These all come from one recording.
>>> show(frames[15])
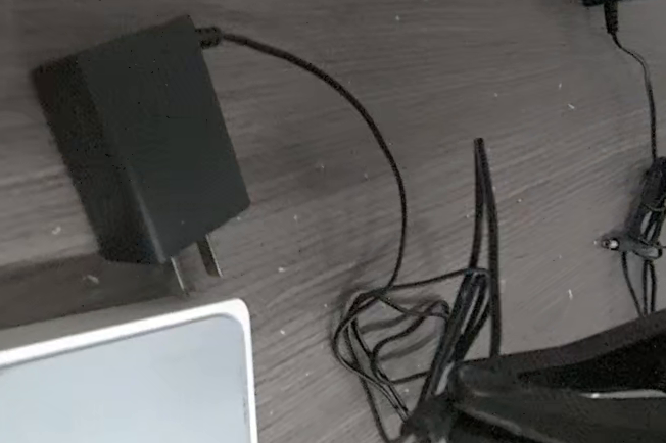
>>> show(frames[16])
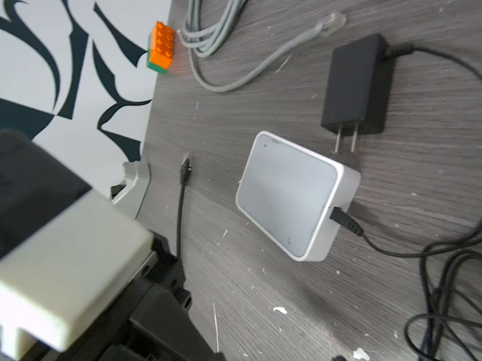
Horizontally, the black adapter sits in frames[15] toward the left.
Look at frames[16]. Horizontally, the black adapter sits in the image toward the right.
